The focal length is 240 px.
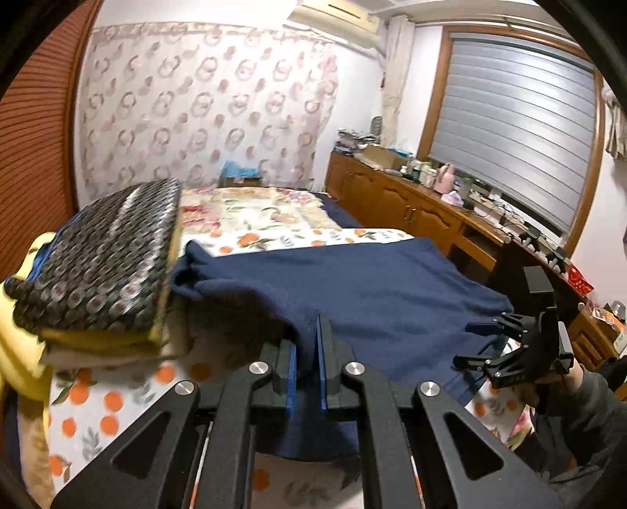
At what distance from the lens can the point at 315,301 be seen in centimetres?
26.8

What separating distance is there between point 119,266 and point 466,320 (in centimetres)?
42.7

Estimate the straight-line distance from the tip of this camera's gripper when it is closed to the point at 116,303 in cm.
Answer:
14.1

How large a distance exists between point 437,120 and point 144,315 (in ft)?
7.349

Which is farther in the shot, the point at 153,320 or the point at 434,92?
the point at 434,92

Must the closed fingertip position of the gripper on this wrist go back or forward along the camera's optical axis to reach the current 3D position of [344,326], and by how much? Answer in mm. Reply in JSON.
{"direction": "forward", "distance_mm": 116}

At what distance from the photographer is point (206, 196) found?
3.833 feet

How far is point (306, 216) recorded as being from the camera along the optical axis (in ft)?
3.873

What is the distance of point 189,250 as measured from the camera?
0.840 feet

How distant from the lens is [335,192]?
7.256 ft

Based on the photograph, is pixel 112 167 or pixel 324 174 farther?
pixel 324 174

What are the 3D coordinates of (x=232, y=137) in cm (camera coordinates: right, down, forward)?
(-59.8, -101.7, 170.5)

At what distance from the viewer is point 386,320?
0.267 metres

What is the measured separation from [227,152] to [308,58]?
1081 millimetres

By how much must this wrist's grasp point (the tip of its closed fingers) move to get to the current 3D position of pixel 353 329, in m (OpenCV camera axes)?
(0.049, 0.034, 0.116)

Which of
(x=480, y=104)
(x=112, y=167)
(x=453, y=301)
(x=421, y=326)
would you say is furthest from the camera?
(x=112, y=167)

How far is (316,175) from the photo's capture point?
2.247 meters

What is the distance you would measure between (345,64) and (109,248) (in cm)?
239.4

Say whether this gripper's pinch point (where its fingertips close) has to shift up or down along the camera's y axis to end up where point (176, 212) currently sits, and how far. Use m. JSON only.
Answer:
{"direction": "up", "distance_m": 0.103}

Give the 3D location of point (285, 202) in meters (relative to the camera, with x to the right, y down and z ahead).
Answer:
(-0.119, -0.332, 1.282)

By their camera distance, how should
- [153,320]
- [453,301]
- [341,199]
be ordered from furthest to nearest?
[341,199] > [453,301] > [153,320]

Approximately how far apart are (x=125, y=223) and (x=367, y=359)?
307 mm

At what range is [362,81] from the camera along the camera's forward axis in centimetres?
180.8

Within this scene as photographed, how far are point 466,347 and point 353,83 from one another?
7.851 ft

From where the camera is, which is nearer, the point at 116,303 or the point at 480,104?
the point at 116,303

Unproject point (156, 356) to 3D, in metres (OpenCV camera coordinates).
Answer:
(-0.132, 0.082, 0.172)

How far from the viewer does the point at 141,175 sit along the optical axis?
1517 millimetres
